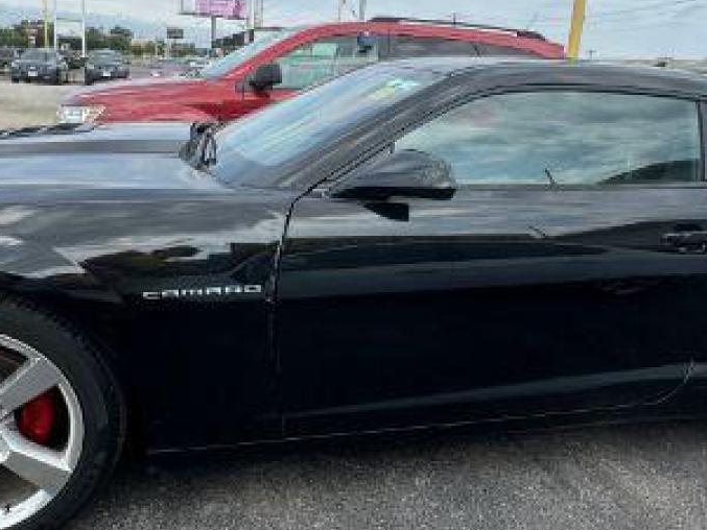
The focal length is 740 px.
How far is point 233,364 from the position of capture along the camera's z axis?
80.4 inches

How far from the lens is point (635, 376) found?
238cm

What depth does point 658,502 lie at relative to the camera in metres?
2.44

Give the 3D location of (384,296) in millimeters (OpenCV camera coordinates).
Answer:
(88, 83, 2063)

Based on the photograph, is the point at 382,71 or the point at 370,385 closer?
the point at 370,385

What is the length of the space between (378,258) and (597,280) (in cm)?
69

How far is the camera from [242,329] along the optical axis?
2.01 meters

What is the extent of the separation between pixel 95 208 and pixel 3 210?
23 cm

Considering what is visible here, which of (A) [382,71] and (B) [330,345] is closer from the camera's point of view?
(B) [330,345]

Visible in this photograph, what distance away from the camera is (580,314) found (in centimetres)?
224

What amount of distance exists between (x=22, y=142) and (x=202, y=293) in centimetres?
129

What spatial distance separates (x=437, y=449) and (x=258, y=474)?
631mm

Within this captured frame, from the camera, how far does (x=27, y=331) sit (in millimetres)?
1890

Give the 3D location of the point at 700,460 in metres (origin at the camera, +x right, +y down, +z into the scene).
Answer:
(1.24, 0.69, 2.70)

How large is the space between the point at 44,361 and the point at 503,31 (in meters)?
5.74

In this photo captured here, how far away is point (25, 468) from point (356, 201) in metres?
1.13

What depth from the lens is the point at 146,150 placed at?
2687 mm

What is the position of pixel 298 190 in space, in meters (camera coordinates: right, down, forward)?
(-0.16, -0.22, 2.07)

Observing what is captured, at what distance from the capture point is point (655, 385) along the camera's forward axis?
7.95 ft

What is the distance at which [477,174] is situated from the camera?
87.5 inches
